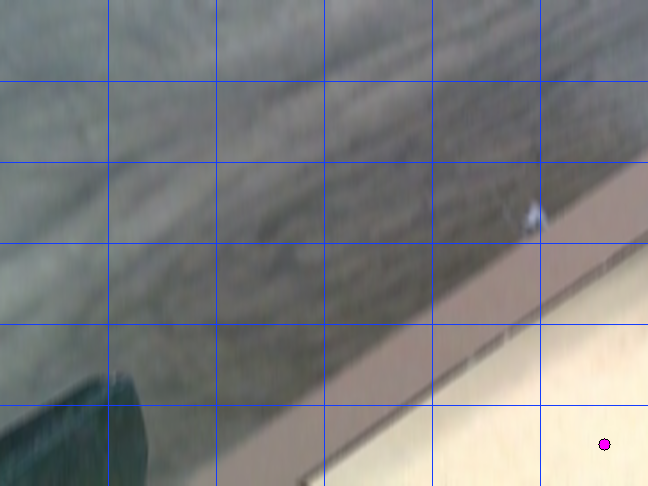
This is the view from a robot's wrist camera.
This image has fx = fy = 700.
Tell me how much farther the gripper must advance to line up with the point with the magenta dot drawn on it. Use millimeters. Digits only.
97
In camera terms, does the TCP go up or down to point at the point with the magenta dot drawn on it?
down
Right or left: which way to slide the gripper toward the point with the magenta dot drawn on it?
right
